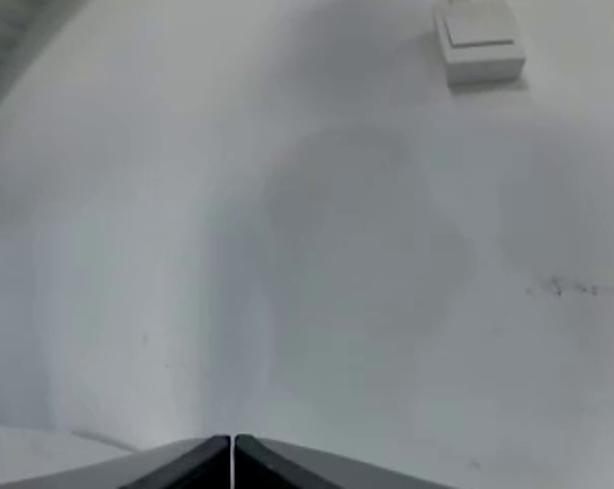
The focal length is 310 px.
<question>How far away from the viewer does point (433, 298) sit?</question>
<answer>approx. 12.8 inches</answer>
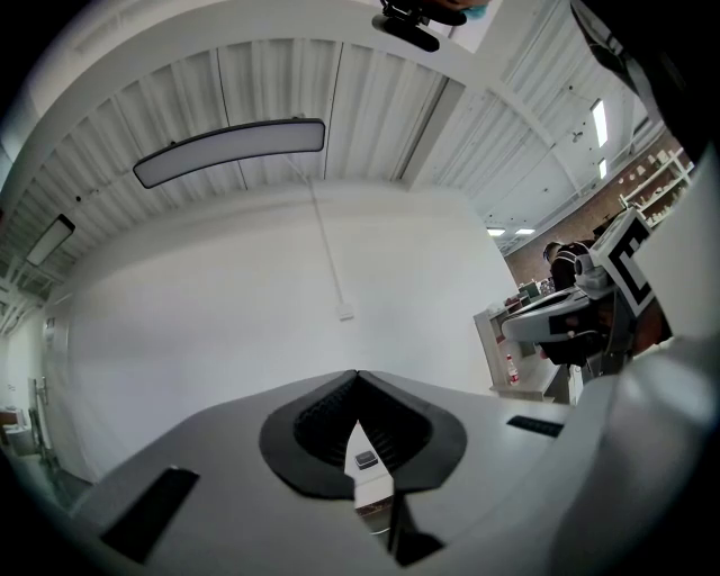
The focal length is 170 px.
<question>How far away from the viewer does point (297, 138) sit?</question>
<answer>approx. 29.5 inches</answer>
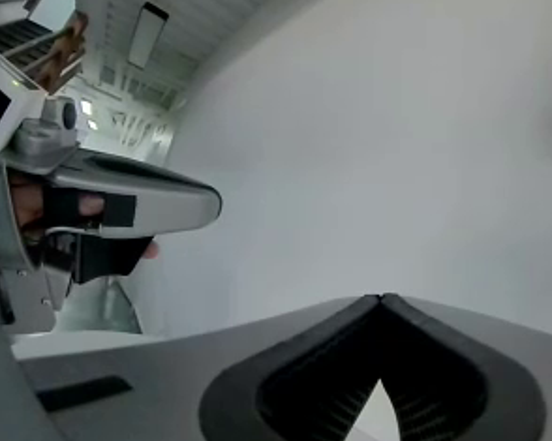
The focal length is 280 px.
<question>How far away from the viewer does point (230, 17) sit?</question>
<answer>approx. 87.9 inches</answer>
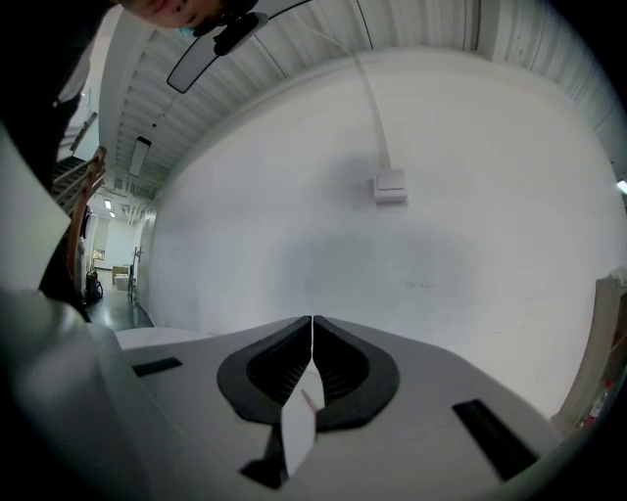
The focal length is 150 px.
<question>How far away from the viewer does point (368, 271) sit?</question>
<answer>approx. 15.2 inches</answer>
